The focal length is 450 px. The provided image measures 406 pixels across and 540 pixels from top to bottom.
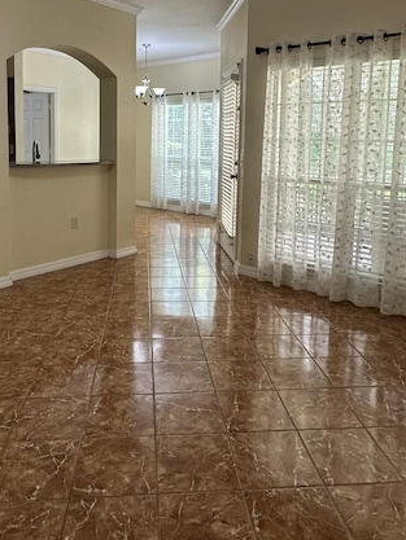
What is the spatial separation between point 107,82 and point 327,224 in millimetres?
2710

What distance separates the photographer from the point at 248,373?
2770 mm

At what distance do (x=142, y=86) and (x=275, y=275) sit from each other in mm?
4178

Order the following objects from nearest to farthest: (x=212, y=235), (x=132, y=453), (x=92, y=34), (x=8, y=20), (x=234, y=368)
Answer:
(x=132, y=453)
(x=234, y=368)
(x=8, y=20)
(x=92, y=34)
(x=212, y=235)

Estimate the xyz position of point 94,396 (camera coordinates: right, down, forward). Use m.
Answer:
(-0.56, 0.61, 2.47)

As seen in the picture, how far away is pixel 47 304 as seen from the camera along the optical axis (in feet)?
11.9

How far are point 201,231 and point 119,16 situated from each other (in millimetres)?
3041

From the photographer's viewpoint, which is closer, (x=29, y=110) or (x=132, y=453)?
(x=132, y=453)

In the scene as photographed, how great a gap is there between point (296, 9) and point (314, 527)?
3.57 m

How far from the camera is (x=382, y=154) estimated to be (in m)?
3.39

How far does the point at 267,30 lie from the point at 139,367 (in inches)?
118

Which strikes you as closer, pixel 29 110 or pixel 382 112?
pixel 382 112

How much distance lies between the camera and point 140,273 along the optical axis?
450 cm

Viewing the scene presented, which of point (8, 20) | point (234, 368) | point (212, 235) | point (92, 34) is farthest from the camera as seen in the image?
point (212, 235)

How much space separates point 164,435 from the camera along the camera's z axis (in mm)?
2201

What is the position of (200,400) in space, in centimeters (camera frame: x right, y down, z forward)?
(-2, 62, 248)

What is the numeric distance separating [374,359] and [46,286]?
2656mm

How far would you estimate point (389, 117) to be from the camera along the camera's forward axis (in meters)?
3.29

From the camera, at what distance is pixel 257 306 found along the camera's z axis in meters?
3.75

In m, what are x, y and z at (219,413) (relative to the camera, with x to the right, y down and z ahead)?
(0.07, 0.66, 2.38)

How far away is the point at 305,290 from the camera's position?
4.09 meters

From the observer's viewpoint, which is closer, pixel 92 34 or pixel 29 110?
pixel 92 34

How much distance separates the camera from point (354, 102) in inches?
133
